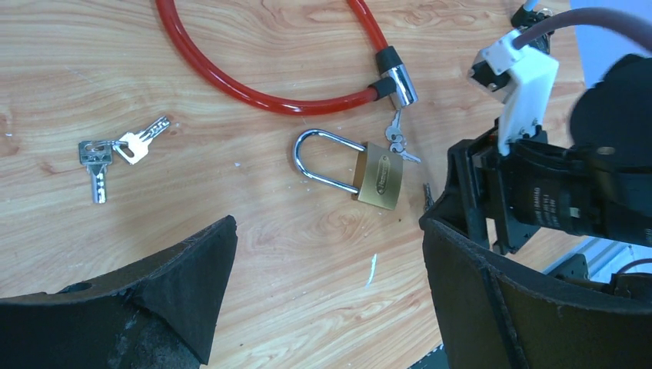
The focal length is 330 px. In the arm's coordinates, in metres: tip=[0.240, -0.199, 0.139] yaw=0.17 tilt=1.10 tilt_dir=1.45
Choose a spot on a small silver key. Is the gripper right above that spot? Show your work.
Small silver key: pixel (96, 154)
Where the gripper would land: (246, 228)
Error right in the picture ≈ -0.102 m
Error up in the picture ≈ 0.046 m
Picture right, in the arm's axes = (cos(yaw), sin(yaw)) = (cos(0.17), sin(0.17)) = (0.986, 0.169)
Picture up, in the arm's axes = (-sin(yaw), cos(yaw)) = (-0.169, 0.986)
Move = error right · picture right + error up · picture up = -0.102 · (0.986, 0.169) + 0.046 · (-0.169, 0.986) = (-0.108, 0.028) m
New position = tip + move = (0.240, -0.199) + (-0.108, 0.028) = (0.132, -0.171) m
Distance to move = √((-0.108)² + 0.028²) = 0.112 m
Lined up (within 0.02 m)? 0.112 ≥ 0.02, so no
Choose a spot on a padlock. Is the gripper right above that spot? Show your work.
Padlock: pixel (374, 188)
Where the gripper would land: (246, 228)
Error right in the picture ≈ 0.114 m
Error up in the picture ≈ 0.039 m
Picture right, in the arm's axes = (cos(yaw), sin(yaw)) = (cos(0.17), sin(0.17)) = (0.986, 0.169)
Picture up, in the arm's axes = (-sin(yaw), cos(yaw)) = (-0.169, 0.986)
Move = error right · picture right + error up · picture up = 0.114 · (0.986, 0.169) + 0.039 · (-0.169, 0.986) = (0.106, 0.058) m
New position = tip + move = (0.240, -0.199) + (0.106, 0.058) = (0.346, -0.141) m
Distance to move = √(0.106² + 0.058²) = 0.121 m
Lined up (within 0.02 m)? 0.121 ≥ 0.02, so no
